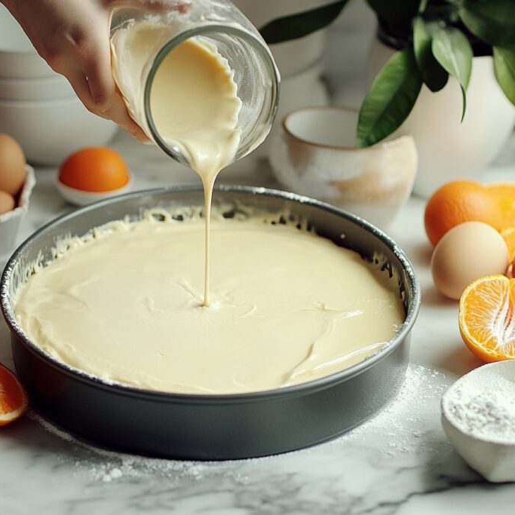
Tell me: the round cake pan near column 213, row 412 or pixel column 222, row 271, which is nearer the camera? the round cake pan near column 213, row 412
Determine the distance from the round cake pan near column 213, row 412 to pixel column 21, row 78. I'd say 42.8cm.
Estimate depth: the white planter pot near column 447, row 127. 114.7cm.
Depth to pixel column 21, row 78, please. About 117.7cm from the camera.
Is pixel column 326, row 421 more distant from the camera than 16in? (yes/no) yes
